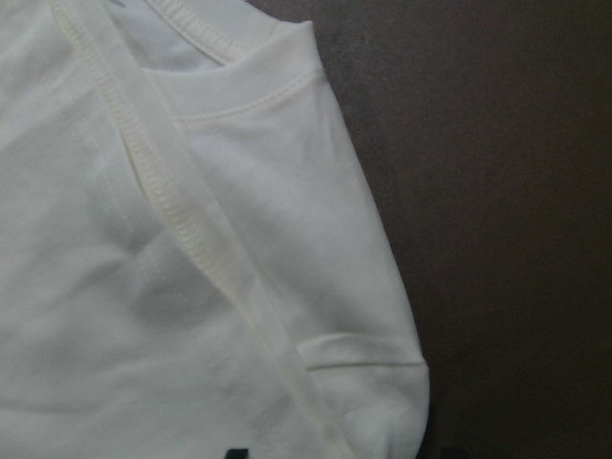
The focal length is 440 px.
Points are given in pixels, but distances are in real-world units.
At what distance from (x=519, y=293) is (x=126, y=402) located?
14.5 centimetres

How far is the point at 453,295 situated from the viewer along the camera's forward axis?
0.157 meters

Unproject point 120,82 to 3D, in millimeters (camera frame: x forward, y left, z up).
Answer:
(183, 77, 60)

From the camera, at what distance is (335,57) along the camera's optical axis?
17.8cm

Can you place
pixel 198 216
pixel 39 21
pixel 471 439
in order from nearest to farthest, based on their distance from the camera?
pixel 471 439, pixel 198 216, pixel 39 21

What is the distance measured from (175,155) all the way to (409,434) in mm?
133

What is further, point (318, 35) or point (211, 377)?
point (318, 35)

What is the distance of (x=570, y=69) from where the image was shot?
167 millimetres

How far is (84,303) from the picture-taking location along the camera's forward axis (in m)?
0.169

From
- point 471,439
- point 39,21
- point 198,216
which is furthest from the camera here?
point 39,21

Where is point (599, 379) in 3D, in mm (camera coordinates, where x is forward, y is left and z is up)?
(147, -97, -50)

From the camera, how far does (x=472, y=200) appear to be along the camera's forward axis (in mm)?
162

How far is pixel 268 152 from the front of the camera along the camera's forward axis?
0.170 metres

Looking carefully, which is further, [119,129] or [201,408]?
[119,129]

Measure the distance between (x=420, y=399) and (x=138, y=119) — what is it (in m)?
0.151

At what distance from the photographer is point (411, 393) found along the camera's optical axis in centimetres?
15.0

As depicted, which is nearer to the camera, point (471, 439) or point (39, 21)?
point (471, 439)

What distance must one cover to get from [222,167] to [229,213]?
0.061 feet

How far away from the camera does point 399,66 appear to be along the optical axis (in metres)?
0.175

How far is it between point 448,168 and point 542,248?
0.043m

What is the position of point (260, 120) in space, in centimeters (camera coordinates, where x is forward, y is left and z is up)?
(17.4, 1.8, 4.3)

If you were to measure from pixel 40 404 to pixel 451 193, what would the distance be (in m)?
0.171

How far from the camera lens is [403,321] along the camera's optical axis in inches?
6.09
